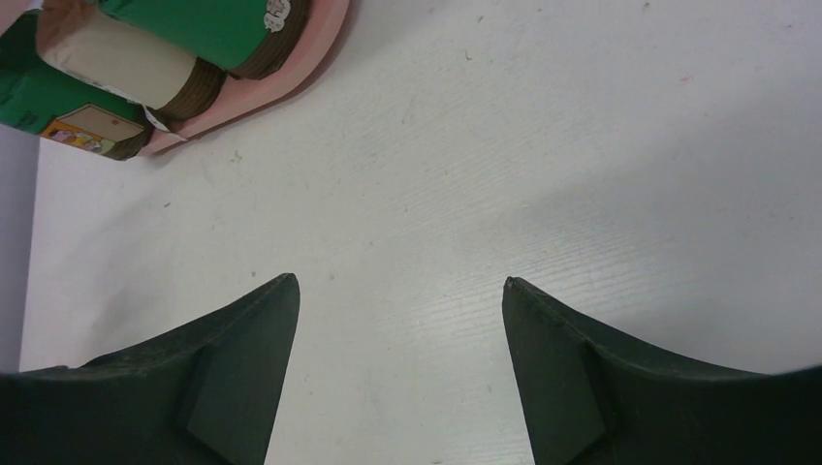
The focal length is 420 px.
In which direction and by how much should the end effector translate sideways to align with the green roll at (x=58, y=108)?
It comes to 33.7 centimeters to the left.
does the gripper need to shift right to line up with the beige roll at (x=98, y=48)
no
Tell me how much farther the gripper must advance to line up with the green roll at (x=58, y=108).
The green roll at (x=58, y=108) is 27.1 centimeters ahead.
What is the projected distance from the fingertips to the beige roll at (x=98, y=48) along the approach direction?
The beige roll at (x=98, y=48) is 24.3 centimeters ahead.
